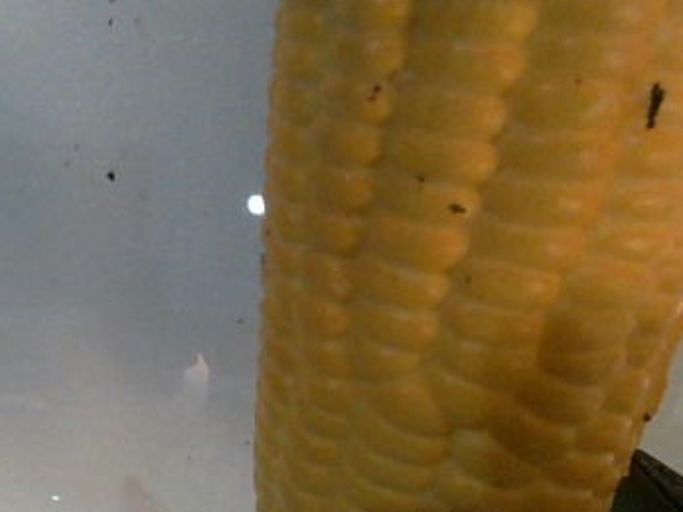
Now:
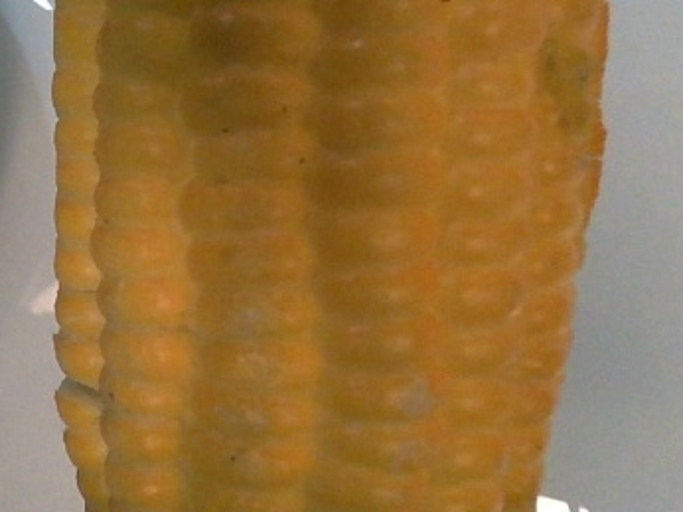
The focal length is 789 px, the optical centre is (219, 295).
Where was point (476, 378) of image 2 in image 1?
moved
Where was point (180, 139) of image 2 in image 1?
moved
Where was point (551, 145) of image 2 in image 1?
moved
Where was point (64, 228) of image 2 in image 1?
moved
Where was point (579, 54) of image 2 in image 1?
moved
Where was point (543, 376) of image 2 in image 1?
moved
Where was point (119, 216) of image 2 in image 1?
moved
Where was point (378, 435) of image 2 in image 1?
moved
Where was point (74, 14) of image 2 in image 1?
moved
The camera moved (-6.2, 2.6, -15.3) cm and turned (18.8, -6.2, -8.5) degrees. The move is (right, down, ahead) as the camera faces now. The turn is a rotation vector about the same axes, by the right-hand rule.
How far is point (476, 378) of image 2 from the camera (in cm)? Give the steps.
In image 1: it moved, so can't triangulate
Depth ≈ 6.2 cm
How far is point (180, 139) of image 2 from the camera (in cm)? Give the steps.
In image 1: it moved, so can't triangulate
Depth ≈ 6.2 cm
